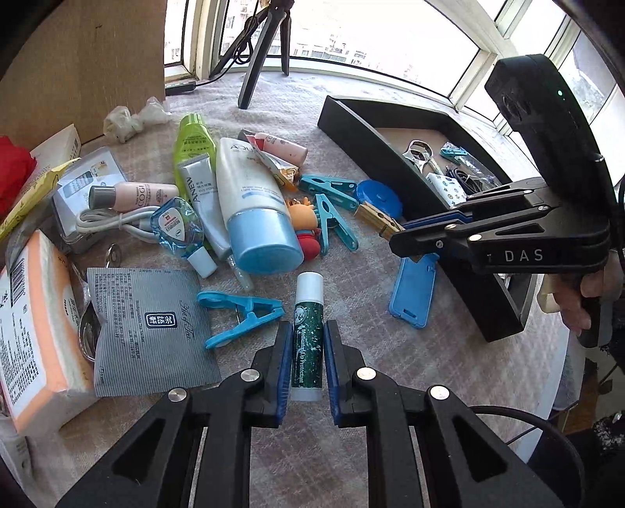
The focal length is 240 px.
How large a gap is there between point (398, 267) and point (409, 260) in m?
0.013

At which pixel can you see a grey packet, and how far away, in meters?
[144,324], 0.098 meters

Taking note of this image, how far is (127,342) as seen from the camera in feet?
0.282

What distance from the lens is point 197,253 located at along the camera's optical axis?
13.6 cm

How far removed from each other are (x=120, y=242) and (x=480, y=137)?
95.9cm

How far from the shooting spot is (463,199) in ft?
0.756

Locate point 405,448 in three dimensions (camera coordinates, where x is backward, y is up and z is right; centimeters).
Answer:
(-4.4, -4.7, 2.5)

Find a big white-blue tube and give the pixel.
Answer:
(254, 211)

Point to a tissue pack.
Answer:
[31,332]

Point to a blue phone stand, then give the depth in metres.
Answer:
(413, 293), 0.181 metres

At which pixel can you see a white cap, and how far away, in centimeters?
(310, 288), 12.7 centimeters

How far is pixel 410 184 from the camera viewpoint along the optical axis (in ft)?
0.664

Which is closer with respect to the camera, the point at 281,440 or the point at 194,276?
the point at 281,440

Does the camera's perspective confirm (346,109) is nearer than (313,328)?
No

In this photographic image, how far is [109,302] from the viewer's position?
0.287ft

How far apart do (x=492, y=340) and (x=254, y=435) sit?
8.97 inches

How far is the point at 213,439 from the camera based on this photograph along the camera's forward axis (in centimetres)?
4.7

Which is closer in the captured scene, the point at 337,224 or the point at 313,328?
the point at 313,328

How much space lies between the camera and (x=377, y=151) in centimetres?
21.6

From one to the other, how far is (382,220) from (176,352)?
6.10 inches

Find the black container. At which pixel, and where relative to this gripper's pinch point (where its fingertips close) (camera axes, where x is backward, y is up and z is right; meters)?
(374, 164), offset (-0.097, 0.139, 0.068)

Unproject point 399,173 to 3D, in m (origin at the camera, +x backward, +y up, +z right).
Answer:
(-0.208, 0.088, 0.087)

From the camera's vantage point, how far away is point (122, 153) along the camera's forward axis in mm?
174
